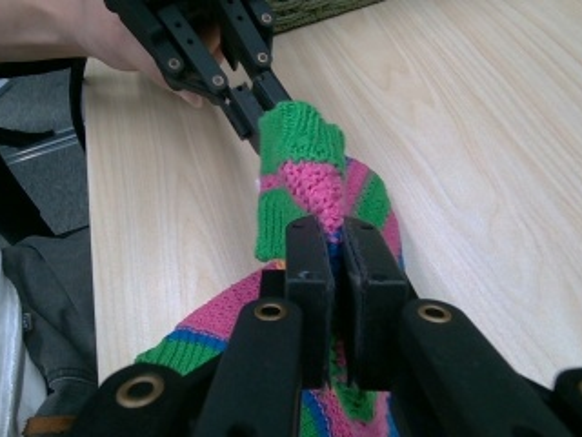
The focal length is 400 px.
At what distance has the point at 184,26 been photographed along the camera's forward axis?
20.2 cm

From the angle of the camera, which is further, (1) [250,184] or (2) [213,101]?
(1) [250,184]

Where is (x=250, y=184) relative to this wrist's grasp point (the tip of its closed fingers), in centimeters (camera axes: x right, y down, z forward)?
(-3.6, -3.0, 16.0)

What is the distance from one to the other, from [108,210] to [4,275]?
6.60 inches

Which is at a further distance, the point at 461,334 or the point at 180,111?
the point at 180,111

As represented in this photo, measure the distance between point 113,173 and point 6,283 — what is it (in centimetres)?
15.7

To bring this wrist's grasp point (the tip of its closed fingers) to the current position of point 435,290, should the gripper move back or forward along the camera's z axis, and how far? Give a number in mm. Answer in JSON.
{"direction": "forward", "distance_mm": 105}

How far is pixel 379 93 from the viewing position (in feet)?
0.978

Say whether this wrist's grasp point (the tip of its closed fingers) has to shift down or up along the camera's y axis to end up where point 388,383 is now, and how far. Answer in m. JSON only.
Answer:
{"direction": "down", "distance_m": 0.025}

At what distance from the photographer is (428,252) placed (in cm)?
22.9

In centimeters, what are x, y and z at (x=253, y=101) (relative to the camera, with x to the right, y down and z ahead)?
(-1.9, -6.0, 20.0)

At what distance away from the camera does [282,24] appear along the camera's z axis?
0.347 meters

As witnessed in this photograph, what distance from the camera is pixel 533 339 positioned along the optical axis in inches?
7.78

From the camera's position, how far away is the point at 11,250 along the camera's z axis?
1.277 feet

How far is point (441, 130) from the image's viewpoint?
273 mm

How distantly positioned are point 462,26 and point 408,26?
43 mm

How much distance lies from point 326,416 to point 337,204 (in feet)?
0.165

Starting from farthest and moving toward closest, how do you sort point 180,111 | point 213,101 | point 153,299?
point 180,111, point 153,299, point 213,101

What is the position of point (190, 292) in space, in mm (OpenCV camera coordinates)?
(-61, 44, 238)

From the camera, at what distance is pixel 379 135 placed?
0.912 feet

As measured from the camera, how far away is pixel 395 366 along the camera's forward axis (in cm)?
7.3

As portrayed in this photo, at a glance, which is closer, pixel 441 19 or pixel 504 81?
pixel 504 81

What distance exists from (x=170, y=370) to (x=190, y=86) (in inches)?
6.88

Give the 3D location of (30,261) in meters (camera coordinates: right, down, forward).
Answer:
(-0.251, 0.041, 0.376)

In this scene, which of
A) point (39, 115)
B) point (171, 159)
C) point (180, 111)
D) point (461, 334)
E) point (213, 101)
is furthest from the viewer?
point (39, 115)

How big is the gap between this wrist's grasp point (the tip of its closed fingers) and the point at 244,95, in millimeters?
115

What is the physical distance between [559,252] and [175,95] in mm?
296
